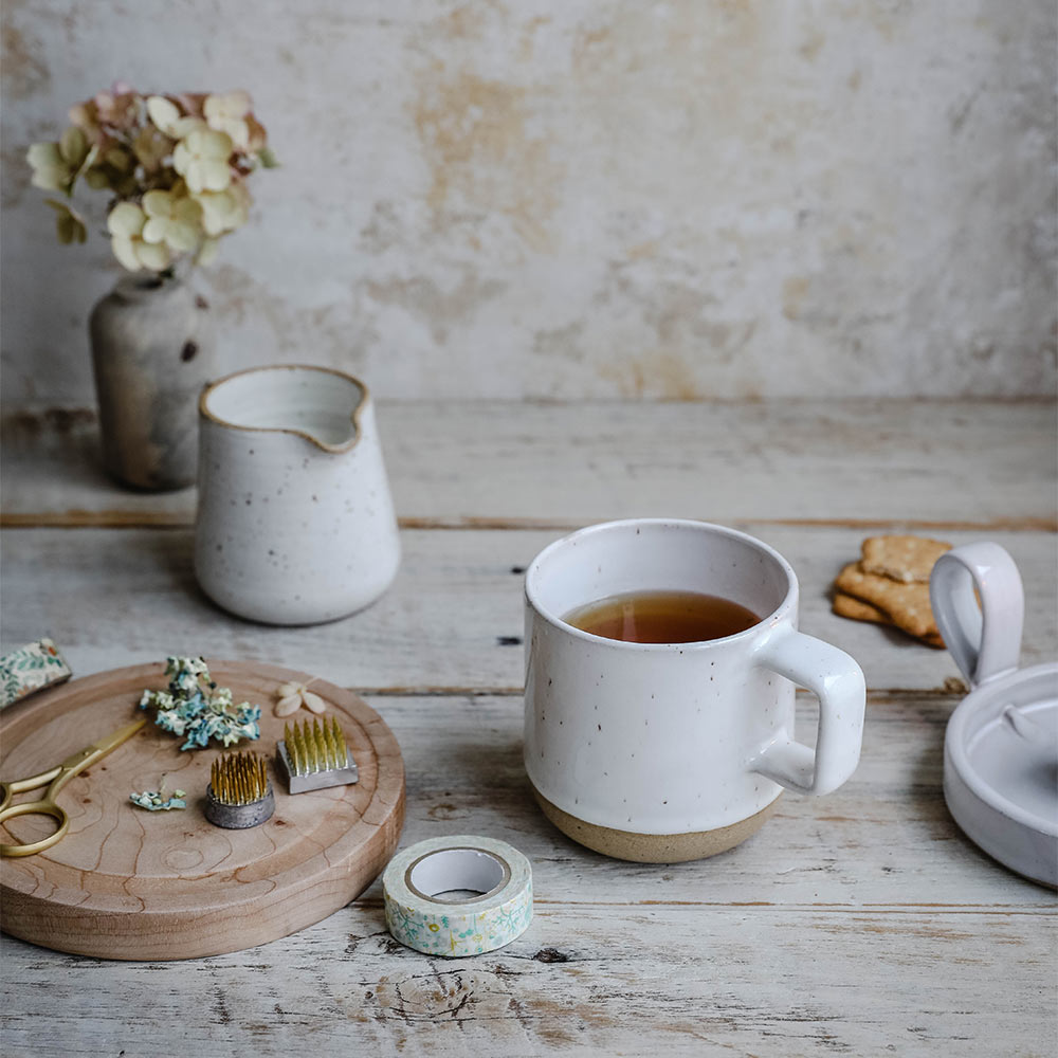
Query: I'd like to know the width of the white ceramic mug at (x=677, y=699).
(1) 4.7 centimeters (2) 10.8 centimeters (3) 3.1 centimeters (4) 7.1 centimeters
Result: 2
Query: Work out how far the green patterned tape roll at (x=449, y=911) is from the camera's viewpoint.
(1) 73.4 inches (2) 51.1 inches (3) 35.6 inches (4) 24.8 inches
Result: 4
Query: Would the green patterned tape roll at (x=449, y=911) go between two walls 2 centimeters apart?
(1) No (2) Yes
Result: 1
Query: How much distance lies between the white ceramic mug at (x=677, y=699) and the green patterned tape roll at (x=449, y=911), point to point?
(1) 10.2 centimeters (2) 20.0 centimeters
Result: 1
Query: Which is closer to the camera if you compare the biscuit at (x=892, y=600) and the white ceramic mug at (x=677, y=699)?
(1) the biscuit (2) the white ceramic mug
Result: 2
